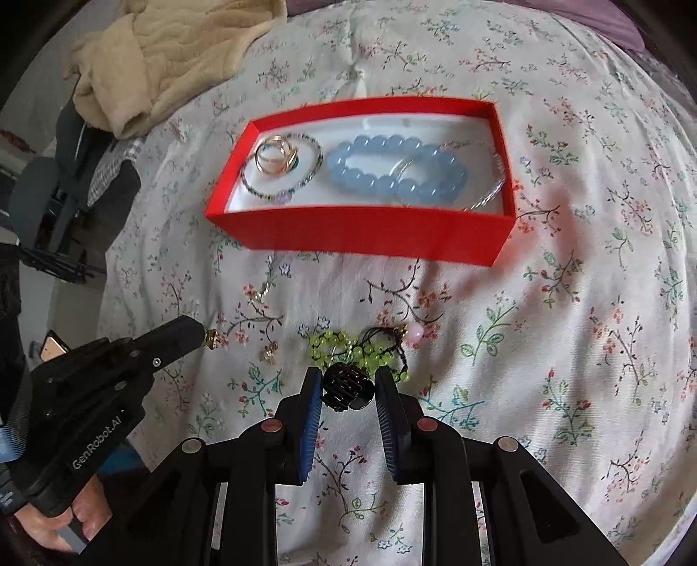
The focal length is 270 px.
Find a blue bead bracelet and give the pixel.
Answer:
(392,174)

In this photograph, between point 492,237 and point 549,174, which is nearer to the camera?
point 492,237

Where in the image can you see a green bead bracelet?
(349,348)

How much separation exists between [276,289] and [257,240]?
38mm

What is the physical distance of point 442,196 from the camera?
0.415ft

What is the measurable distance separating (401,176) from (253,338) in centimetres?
14.6

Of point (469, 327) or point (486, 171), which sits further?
point (469, 327)

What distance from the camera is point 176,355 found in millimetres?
130

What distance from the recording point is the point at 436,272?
0.158 metres

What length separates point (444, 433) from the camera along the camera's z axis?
7.4 cm

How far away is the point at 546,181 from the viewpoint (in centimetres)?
14.4

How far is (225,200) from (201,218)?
0.098 meters

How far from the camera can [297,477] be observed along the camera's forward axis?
0.065 meters

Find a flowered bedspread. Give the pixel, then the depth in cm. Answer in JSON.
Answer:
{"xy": [566, 348], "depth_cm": 12.1}

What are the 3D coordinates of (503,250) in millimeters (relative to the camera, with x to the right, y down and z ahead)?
(97, -35, 147)

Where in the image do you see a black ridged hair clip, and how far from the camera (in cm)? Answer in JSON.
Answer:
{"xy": [346, 385], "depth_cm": 12.4}

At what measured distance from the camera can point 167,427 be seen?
0.644 feet

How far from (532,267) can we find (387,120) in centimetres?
13.3

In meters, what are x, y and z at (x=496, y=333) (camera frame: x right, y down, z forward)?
(0.085, 0.016, 0.140)

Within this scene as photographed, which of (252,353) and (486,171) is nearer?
(486,171)

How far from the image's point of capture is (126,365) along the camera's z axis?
9.6cm
